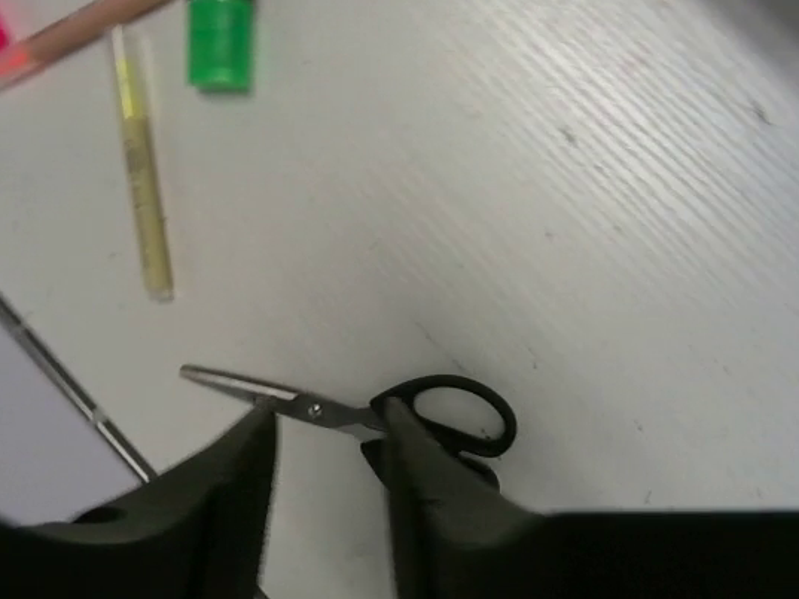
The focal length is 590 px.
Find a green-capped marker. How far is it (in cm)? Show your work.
Location: (216, 64)
Edges: (189, 37), (252, 37)
Apparent size = 252 − 189 = 63 px
Physical size ≈ 2.5 cm
Depth = focal length × physical size / apparent size = 590 × 2.5 / 63 = 23.4 cm
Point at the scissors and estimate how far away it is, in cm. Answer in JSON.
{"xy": [289, 402], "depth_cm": 26.8}
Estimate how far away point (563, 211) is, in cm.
22.1
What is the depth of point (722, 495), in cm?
22.5
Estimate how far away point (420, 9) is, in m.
0.221
